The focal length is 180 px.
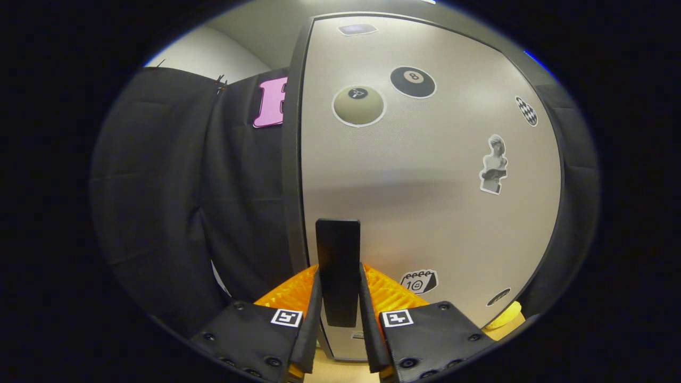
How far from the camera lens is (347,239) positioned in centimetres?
10.8

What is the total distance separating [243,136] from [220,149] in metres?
0.170

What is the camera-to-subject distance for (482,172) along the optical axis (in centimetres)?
11.5

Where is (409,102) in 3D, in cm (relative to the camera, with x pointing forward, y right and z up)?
(11.8, 5.9, 9.2)

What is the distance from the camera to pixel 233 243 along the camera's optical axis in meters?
0.808

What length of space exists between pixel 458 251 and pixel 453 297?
75 millimetres

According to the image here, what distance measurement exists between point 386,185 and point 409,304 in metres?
0.093

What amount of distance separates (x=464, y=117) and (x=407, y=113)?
2.34 inches

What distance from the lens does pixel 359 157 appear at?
0.409 feet

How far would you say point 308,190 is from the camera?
0.130 m

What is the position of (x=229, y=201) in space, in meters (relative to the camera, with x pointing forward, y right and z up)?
(0.782, -0.611, -0.037)

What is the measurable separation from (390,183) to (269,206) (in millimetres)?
779

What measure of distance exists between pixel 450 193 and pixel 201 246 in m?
1.130

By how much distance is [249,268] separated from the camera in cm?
83.5

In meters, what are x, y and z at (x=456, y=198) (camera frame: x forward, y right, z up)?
(0.122, 0.099, -0.003)

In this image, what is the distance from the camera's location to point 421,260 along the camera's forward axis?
12.9 centimetres

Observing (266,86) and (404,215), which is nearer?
(404,215)

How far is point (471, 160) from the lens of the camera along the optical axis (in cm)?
11.6

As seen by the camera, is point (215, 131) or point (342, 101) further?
point (215, 131)

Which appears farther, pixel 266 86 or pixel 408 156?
pixel 266 86

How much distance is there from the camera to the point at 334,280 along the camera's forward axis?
0.111 m
